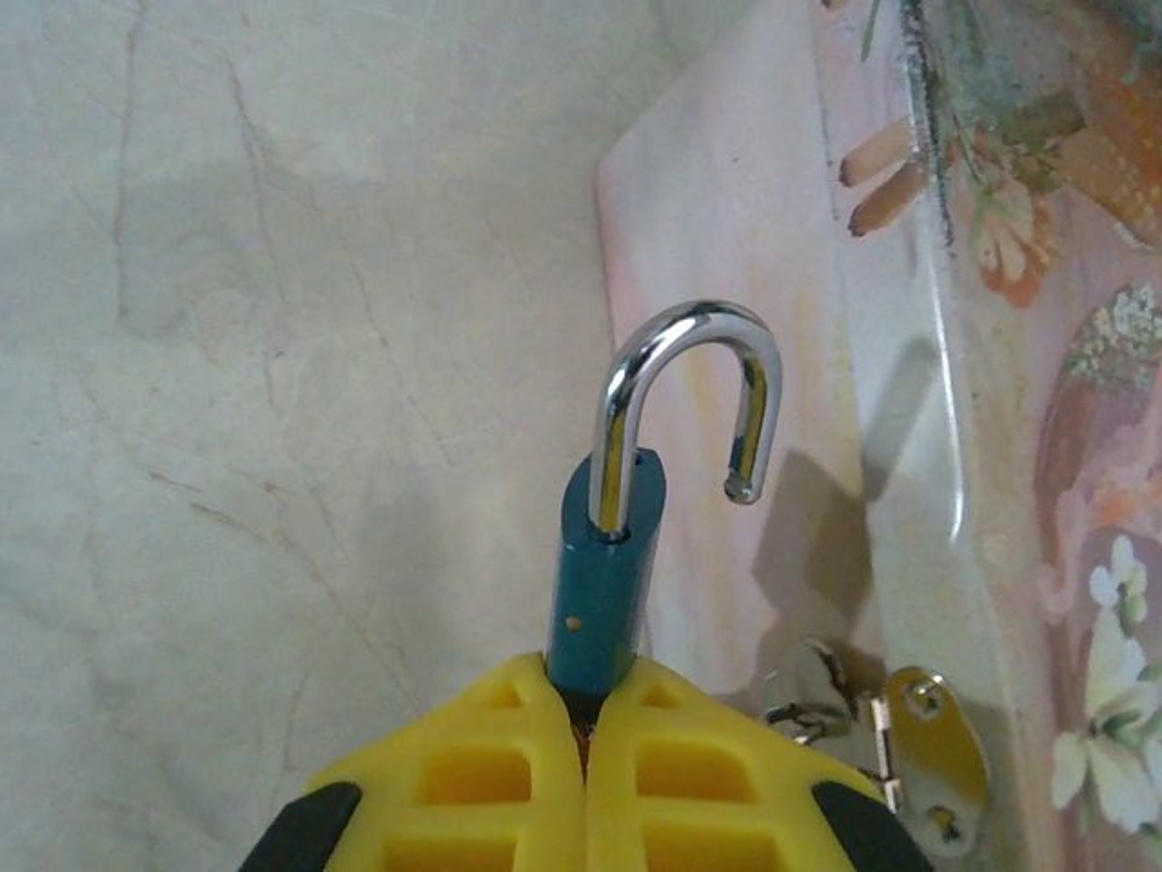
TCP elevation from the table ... 5.4 centimeters.
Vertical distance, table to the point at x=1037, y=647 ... 8.4 centimeters.
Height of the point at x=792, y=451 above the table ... 5.8 centimeters.
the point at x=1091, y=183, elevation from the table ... 8.5 centimeters.
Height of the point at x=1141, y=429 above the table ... 8.5 centimeters.
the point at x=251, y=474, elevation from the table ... 0.0 centimeters.
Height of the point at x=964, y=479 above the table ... 8.5 centimeters.
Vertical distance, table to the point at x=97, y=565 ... 0.0 centimeters.
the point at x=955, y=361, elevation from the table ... 8.5 centimeters.
